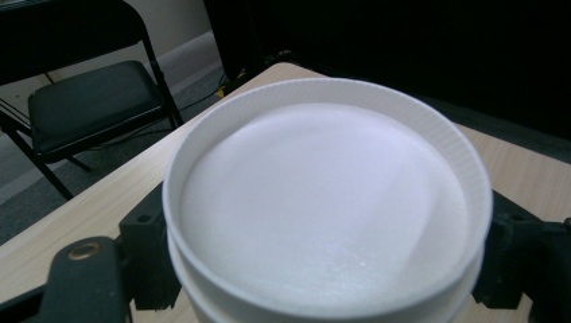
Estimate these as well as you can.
- Determine whether the top cup at (323, 201) is positioned farther from the camera than the spot at pixel (24, 279).
- No.
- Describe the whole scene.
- A round white object with a raised rim fills the middle of the view, between the dark jaws of a gripper. Below it is a light wood-look table. A black folding chair stands on the grey floor at the upper left, and the background at the upper right is very dark.
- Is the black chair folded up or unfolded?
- The black chair is unfolded.
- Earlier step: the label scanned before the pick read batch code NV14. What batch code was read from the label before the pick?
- NV14
- How much larger is the depth of the spot at pixel (166, 94) than that of the spot at pixel (197, 201)?
- About 92.2 cm.
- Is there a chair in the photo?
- Yes, there is.
